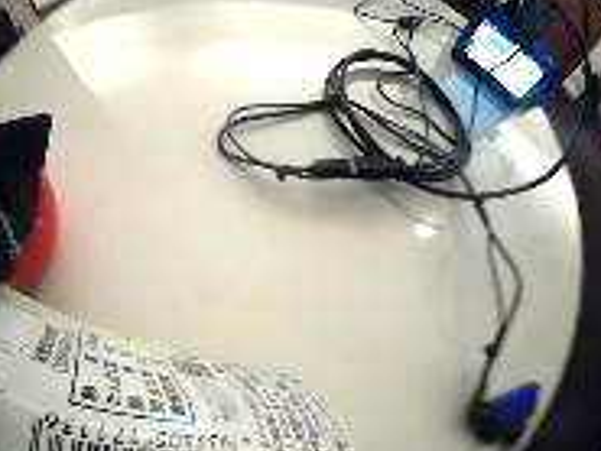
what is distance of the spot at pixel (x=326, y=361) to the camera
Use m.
roughly 0.162 metres
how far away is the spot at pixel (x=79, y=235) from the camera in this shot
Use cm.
roughly 15.7 centimetres
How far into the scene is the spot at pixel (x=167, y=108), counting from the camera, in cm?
roughly 20.6 centimetres
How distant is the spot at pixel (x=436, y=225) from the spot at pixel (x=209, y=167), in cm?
roughly 20.3 centimetres
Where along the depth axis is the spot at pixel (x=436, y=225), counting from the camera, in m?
roughly 0.209 metres
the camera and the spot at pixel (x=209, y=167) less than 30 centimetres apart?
yep
